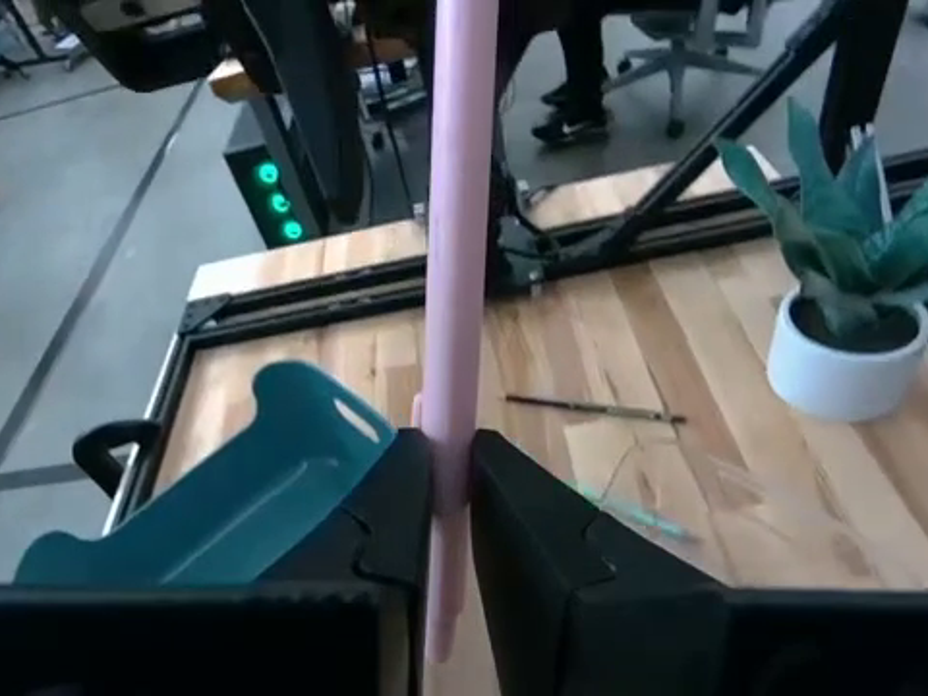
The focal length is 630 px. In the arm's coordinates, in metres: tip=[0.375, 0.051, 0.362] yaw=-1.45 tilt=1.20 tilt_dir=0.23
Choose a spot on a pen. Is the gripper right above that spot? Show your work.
Pen: pixel (457, 290)
Going straight down, the gripper lands at: (460, 462)
Offset right in the picture ≈ 0.007 m
Offset up in the picture ≈ 0.006 m
Picture right, in the arm's axes = (cos(yaw), sin(yaw)) = (cos(-1.45), sin(-1.45)) = (0.121, -0.993)
Picture up, in the arm's axes = (-sin(yaw), cos(yaw)) = (0.993, 0.121)
Move = offset right * picture right + offset up * picture up = 0.007 * (0.121, -0.993) + 0.006 * (0.993, 0.121) = (0.007, -0.006) m
Target = tip + move = (0.375, 0.051) + (0.007, -0.006) = (0.382, 0.045) m
Length of the move = sqrt(0.007^2 + (-0.006)^2) = 0.009 m
Lined up (within 0.02 m)? 0.009 < 0.02, so yes
